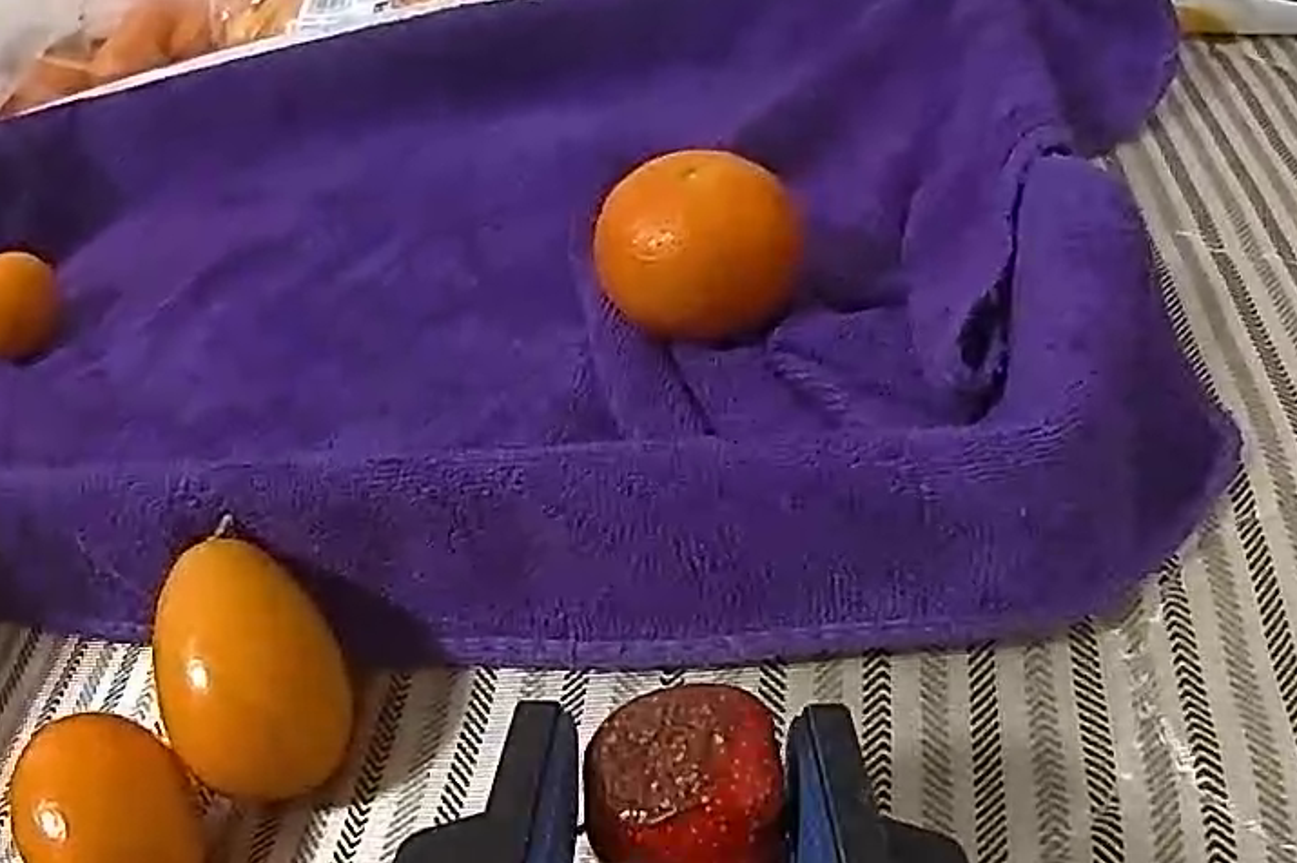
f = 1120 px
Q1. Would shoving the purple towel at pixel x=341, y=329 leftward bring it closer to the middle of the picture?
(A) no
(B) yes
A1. A

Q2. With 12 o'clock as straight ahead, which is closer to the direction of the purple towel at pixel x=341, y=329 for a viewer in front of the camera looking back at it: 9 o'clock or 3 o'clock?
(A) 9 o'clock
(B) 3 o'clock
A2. B

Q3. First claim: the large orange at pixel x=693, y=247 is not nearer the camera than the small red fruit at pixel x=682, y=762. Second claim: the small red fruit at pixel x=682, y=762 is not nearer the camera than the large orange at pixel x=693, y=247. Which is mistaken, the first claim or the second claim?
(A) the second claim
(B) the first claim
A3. A

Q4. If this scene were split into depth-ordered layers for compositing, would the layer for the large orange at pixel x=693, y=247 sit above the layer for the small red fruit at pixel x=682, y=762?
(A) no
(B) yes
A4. A

